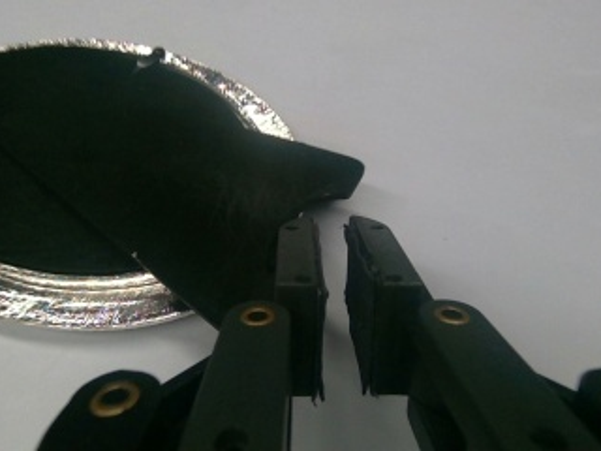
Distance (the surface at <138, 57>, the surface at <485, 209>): 154 millimetres
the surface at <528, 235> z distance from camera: 146 millimetres
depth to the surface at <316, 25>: 219 millimetres
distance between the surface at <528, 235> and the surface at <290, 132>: 96 millimetres
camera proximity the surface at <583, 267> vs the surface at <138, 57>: the surface at <583, 267>
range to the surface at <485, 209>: 152 millimetres
